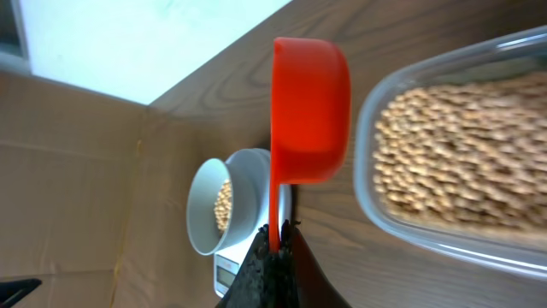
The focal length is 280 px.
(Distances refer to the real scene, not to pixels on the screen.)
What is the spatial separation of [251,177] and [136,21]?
1.377ft

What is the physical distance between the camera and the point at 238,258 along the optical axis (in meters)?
0.387

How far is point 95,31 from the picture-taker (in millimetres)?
590

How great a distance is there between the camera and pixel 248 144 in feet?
1.515

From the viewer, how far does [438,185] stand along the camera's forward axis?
17.7 cm

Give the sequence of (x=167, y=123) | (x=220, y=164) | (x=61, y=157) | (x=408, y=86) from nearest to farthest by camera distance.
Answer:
(x=408, y=86) → (x=220, y=164) → (x=167, y=123) → (x=61, y=157)

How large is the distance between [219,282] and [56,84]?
0.905 meters

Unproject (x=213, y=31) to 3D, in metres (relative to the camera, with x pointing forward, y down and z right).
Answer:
(0.546, -0.239, -0.114)

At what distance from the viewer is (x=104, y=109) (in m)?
0.994

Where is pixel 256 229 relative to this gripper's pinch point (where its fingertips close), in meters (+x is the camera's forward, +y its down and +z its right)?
(0.247, 0.060, -0.017)

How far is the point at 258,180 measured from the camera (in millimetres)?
352

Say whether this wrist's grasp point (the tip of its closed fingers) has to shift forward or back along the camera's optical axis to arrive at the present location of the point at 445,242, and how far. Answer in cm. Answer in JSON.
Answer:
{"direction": "forward", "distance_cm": 6.2}

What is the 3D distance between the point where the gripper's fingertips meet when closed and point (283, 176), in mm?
27

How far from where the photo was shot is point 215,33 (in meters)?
0.555

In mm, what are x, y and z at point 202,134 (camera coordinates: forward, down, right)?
(617, -39, -153)

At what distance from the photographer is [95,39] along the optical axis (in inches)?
24.64

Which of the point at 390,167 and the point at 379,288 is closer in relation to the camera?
the point at 390,167

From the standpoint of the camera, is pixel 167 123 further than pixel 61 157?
No

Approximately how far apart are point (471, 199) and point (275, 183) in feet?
0.469

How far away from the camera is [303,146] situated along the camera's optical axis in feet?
0.310

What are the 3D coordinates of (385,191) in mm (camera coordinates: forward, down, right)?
(197, 28, 82)

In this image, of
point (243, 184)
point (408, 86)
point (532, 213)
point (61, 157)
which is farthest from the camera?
point (61, 157)

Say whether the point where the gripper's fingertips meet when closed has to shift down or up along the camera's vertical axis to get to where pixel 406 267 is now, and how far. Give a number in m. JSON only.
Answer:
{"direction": "down", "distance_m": 0.063}

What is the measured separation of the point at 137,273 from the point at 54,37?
64.9 cm

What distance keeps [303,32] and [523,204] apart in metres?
0.332

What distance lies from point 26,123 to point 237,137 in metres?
0.795

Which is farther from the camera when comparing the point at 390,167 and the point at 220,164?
the point at 220,164
